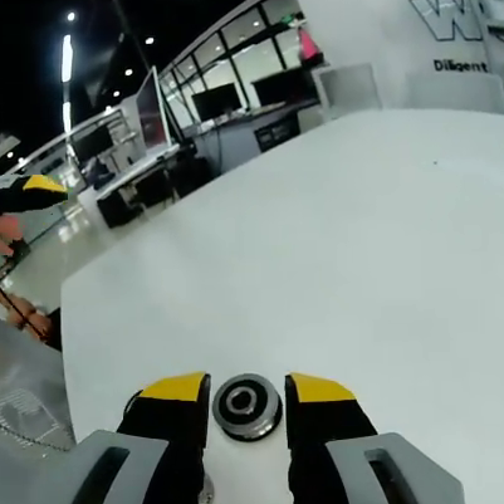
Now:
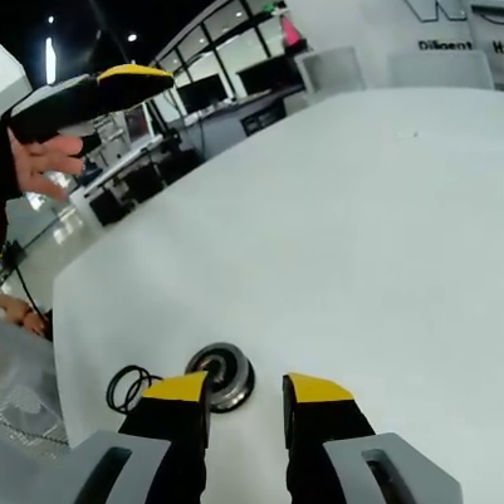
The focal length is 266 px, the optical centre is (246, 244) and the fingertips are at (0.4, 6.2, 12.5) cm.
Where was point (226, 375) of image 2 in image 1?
[257, 407]
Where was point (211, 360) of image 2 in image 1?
[241, 391]
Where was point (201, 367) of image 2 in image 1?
[231, 397]
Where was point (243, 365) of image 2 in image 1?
[272, 397]
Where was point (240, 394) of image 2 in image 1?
[268, 425]
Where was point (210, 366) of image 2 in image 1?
[240, 398]
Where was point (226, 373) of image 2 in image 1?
[257, 406]
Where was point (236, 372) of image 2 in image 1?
[267, 405]
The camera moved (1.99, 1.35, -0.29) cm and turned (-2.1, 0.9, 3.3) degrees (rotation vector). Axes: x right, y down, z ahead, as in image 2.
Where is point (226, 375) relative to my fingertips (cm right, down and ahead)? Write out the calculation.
Match in image 1: (257, 407)
Lens distortion: too large to triangulate
Depth ≈ 14.0 cm
Right of the camera ≈ -1.1 cm
Down from the camera ≈ 7.5 cm
From the fingertips = (right, down, depth) - fingertips = (-1.1, 7.5, 14.0) - (0.4, 6.2, 12.5) = (-1.5, 1.3, 1.5) cm
Is that point where the fingertips would close? maybe
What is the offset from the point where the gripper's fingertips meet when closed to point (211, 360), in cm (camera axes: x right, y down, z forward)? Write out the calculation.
Match in image 1: (241, 391)
Lens distortion: significant, but it mostly cancels in the depth
With the camera's turn undone = (241, 391) rotated by (2.1, -0.9, -3.3) degrees = (245, 379)
Parallax in x = 245 - 211 = 34 px
Pixels from centre = 245 - 246 = -1 px
Depth = (focal length * move right - pixels from centre * move ahead) / parallax = (266 * 1.99 - (-1) * (-0.29)) / 34 = (529.34 - 0.29) / 34 = 529.05 / 34 = 15.6 cm
Right of the camera ≈ -2.2 cm
Down from the camera ≈ 7.3 cm
From the fingertips = (right, down, depth) - fingertips = (-2.2, 7.3, 15.6) - (0.4, 6.2, 12.5) = (-2.6, 1.1, 3.1) cm
Is that point where the fingertips would close? no
